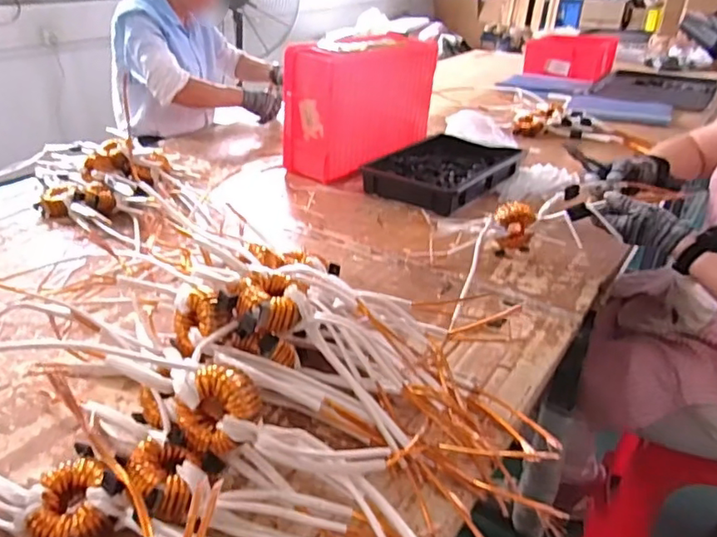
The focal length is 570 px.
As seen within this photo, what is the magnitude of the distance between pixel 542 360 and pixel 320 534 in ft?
1.240

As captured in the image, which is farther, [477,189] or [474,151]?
[474,151]

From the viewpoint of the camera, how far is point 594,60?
7.309ft

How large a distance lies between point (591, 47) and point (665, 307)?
149.2 centimetres

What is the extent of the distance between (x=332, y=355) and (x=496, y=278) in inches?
16.09

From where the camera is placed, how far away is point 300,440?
21.19 inches

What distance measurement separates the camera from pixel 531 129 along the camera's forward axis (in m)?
1.631

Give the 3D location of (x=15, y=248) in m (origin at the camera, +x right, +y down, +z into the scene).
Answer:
(-0.627, -0.037, 0.977)

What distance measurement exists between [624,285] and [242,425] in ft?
3.368

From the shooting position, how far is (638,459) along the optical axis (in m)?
1.166

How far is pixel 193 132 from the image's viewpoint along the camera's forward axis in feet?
5.344

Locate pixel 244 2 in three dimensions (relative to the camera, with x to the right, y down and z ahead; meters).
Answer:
(-0.542, -1.258, 2.569)

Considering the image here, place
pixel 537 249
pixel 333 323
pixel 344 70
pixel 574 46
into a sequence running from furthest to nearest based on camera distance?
pixel 574 46
pixel 344 70
pixel 537 249
pixel 333 323

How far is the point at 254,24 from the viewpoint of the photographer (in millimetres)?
2666

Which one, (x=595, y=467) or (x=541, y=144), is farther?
(x=541, y=144)

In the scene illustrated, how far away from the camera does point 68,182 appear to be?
1137 millimetres

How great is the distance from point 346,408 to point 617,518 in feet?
2.878

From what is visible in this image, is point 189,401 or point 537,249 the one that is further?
point 537,249

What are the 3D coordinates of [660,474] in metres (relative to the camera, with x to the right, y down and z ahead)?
(0.555, 0.380, 1.139)

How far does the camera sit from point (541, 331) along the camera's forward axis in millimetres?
816

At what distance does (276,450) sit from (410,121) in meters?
1.062

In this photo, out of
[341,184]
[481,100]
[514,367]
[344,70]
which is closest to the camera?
[514,367]

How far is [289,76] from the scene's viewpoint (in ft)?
4.002
